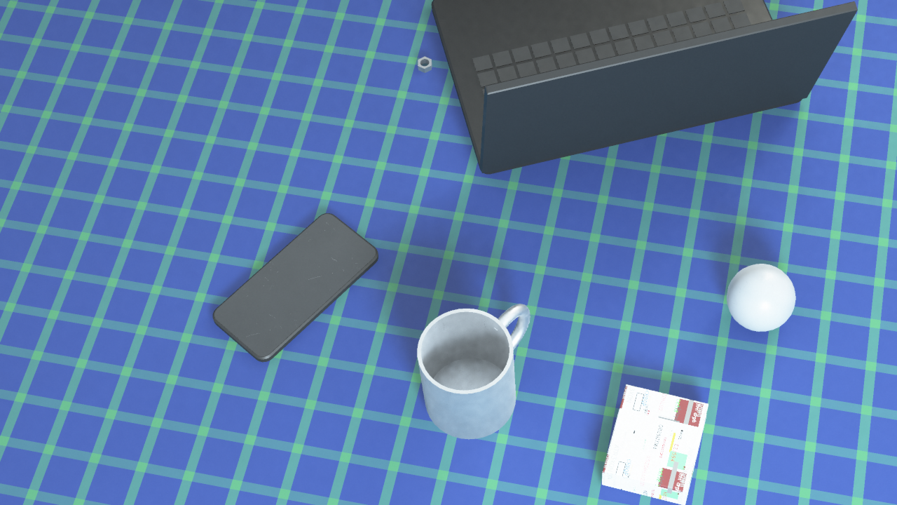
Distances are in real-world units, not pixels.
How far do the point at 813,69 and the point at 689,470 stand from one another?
1.249ft

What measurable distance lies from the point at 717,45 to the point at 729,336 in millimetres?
248

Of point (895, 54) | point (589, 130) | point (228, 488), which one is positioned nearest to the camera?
point (228, 488)

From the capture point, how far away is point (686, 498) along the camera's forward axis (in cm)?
126.8

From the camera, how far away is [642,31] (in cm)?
151.5

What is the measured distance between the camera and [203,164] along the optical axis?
1482mm

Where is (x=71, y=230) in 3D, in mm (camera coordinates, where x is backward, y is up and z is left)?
(-1453, 20, 343)

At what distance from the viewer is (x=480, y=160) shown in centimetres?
143.7

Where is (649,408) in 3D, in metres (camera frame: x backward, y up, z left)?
(-1.295, -0.126, -0.163)

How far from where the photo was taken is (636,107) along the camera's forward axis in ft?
4.53

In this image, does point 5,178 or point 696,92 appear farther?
point 5,178

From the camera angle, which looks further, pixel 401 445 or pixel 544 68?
pixel 544 68

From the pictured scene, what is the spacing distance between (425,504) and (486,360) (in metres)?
0.14

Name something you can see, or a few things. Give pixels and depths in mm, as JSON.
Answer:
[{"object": "mug", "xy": [470, 365], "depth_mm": 1352}, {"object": "laptop", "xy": [626, 81], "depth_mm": 1314}]

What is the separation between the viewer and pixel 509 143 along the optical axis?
1.39 metres

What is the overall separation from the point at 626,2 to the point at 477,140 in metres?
0.21

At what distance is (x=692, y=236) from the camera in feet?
4.62

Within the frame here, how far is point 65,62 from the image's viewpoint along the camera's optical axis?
1.55 m
